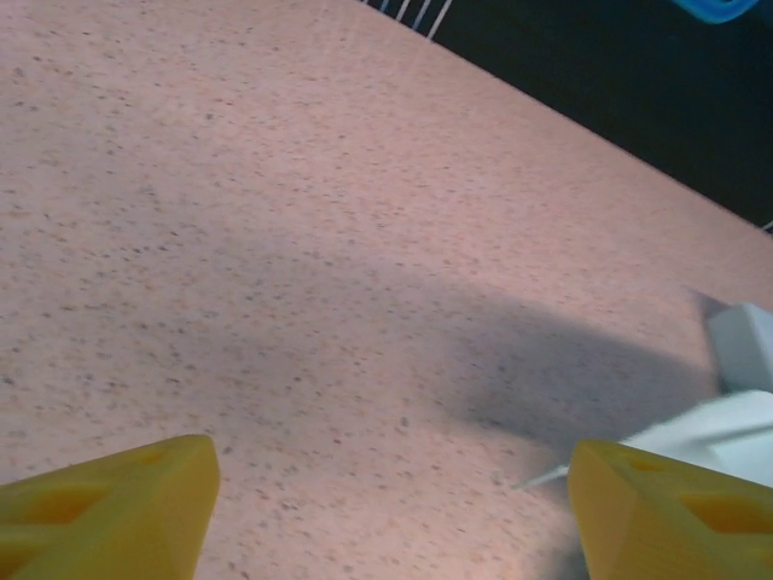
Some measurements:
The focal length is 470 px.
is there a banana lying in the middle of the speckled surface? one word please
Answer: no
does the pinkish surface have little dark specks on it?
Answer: yes, it's covered in small dark specks.
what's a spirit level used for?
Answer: checking if a surface is level
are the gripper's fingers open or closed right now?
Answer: open, spread apart
What is the Euclidean distance from the gripper fingertips to the spot located at (737, 423)? Answer in a sentence.
Answer: The spot located at (737, 423) sits 0.171m from the gripper's fingertips.
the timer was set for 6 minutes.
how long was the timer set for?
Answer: it was set for 6 minutes.
